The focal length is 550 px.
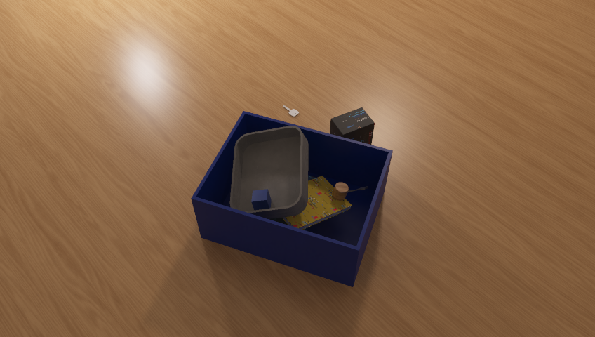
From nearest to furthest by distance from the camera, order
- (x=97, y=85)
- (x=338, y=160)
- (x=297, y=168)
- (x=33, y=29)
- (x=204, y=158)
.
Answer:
(x=297, y=168)
(x=338, y=160)
(x=204, y=158)
(x=97, y=85)
(x=33, y=29)

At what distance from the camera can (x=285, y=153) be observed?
1.369 metres

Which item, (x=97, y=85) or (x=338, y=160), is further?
(x=97, y=85)

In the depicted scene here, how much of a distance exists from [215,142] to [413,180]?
1.884 ft

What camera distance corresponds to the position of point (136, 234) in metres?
1.403

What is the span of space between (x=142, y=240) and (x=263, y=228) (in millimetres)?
347

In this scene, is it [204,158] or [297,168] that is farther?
[204,158]

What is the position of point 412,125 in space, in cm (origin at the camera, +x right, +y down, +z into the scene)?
(34.1, -12.8, 164.2)

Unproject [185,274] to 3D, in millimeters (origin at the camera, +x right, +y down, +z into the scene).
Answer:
(-270, 255, 1333)

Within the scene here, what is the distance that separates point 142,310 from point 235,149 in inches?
17.28

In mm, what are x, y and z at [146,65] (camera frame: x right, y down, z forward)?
(-496, -338, 1811)

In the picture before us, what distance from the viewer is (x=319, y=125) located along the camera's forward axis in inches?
64.65

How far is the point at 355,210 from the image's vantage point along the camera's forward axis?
56.94 inches

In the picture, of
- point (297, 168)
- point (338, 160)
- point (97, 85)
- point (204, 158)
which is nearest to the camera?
point (297, 168)

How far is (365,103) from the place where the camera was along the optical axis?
1700 mm

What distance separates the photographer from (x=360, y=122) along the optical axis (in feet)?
4.645

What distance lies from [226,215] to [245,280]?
0.173m

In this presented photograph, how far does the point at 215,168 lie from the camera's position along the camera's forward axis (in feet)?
4.396

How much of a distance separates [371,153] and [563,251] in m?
0.536

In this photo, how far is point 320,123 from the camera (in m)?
1.646

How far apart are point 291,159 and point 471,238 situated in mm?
498

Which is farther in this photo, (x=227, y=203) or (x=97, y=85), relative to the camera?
(x=97, y=85)

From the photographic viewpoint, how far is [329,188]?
1.396m
